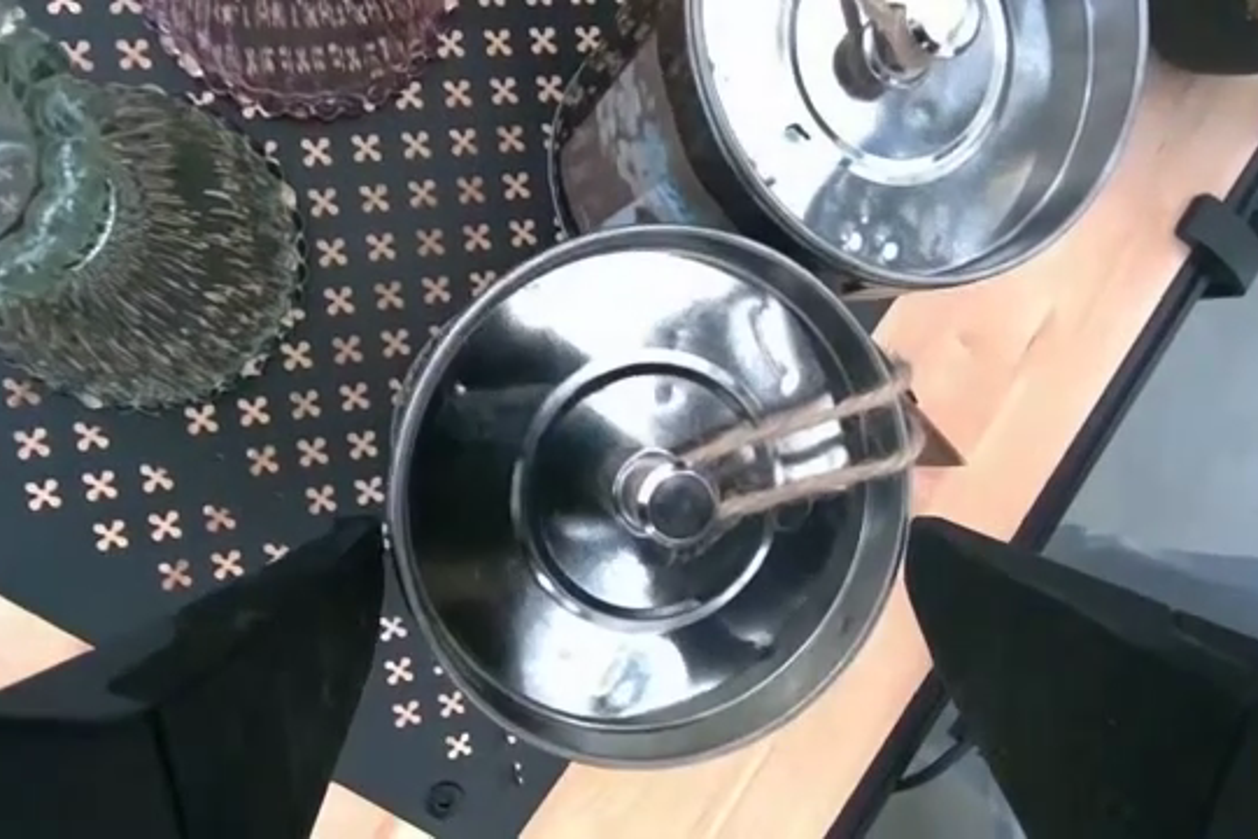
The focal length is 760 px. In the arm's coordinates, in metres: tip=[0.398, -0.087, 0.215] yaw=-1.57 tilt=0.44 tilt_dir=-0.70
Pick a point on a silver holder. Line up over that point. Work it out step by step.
Silver holder: pixel (646, 495)
Spot straight below the gripper: (646, 553)
Error right in the image: about -0.001 m
Error up in the image: about 0.009 m
Image right, in the arm's axes = (cos(yaw), sin(yaw)) = (cos(-1.57), sin(-1.57)) = (0.001, -1.000)
Image up, in the arm's axes = (-sin(yaw), cos(yaw)) = (1.000, 0.001)
Move = error right * image right + error up * image up = -0.001 * (0.001, -1.000) + 0.009 * (1.000, 0.001) = (0.009, 0.001) m
New position = tip + move = (0.398, -0.087) + (0.009, 0.001) = (0.407, -0.086) m
Distance to move = sqrt(0.009^2 + 0.001^2) = 0.009 m
Lined up before moving (within 0.02 m)? 0.009 < 0.02, so yes
